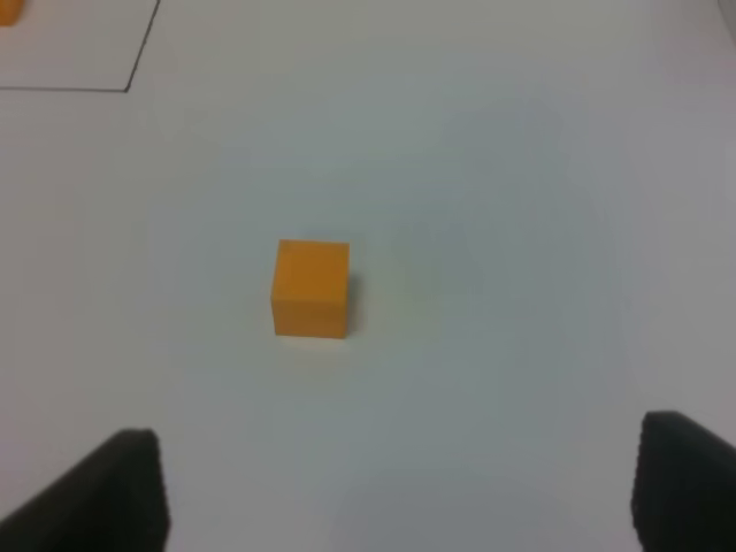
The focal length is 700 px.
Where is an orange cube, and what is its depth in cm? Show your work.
Pixel: (311, 288)
Opposite edges: (308, 336), (312, 241)
Apparent span = √((312 - 308)² + (336 - 241)²) = 95 px
Actual span ≈ 5.4 cm
Depth = focal length · actual span / apparent span = 700 · 5.4 / 95 = 39.8 cm
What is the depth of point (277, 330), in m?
0.399
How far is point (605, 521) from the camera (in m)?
0.348
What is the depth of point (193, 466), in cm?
35.3
